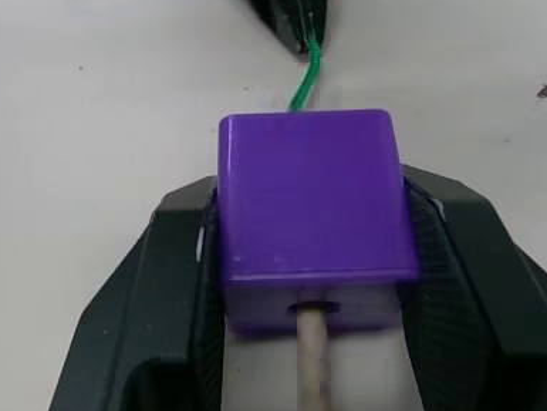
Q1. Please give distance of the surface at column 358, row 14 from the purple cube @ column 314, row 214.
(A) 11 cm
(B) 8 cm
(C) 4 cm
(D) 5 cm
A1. B

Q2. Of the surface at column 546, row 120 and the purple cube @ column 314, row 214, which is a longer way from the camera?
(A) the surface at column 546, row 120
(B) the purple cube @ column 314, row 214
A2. A

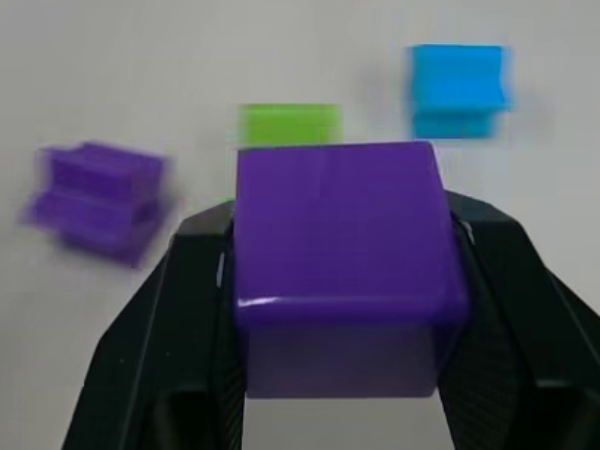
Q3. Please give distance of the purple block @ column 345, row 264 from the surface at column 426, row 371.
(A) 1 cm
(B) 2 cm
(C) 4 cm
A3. B

